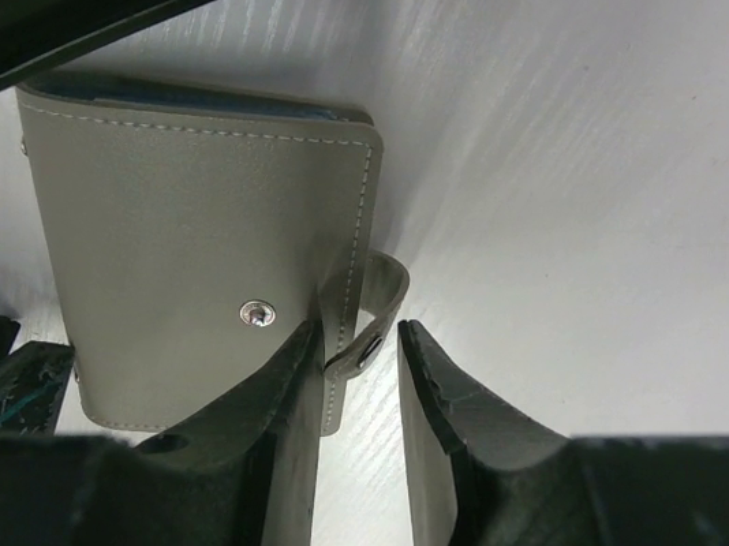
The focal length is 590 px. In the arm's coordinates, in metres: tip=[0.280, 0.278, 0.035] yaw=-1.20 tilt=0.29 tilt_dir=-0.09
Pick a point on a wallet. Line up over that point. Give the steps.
Wallet: pixel (205, 186)
Where the gripper would land: (358, 323)
Offset right in the image: about -0.033 m
Offset up in the image: about 0.039 m
Image right, in the arm's axes = (cos(yaw), sin(yaw)) = (cos(-1.20), sin(-1.20)) = (0.362, -0.932)
Image up, in the arm's axes = (-sin(yaw), cos(yaw)) = (0.932, 0.362)
Move = offset right * image right + offset up * image up = -0.033 * (0.362, -0.932) + 0.039 * (0.932, 0.362) = (0.024, 0.045) m
New position = tip + move = (0.280, 0.278) + (0.024, 0.045) = (0.304, 0.323) m
Length of the move = sqrt(0.024^2 + 0.045^2) = 0.051 m
Lined up to begin with (within 0.02 m)? 0.051 >= 0.02, so no
